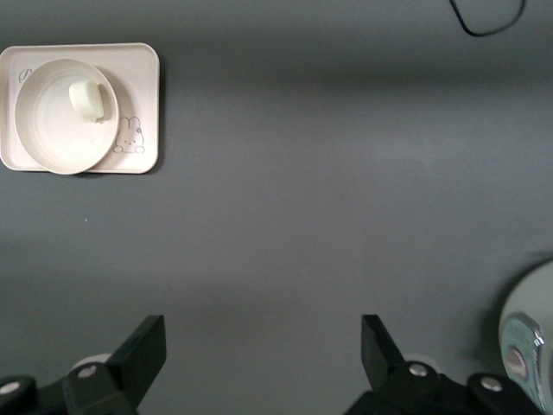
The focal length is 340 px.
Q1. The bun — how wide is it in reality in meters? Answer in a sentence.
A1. The bun has a width of 0.046 m.

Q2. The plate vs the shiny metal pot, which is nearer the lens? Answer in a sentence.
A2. Between the shiny metal pot and the plate, the nearer to the camera turns out to be the shiny metal pot.

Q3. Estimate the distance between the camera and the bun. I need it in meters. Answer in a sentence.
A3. From where the picture was taken, the bun is about 0.551 m away.

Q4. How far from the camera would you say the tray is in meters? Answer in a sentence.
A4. In camera coordinates, the tray has a depth of 0.576 m.

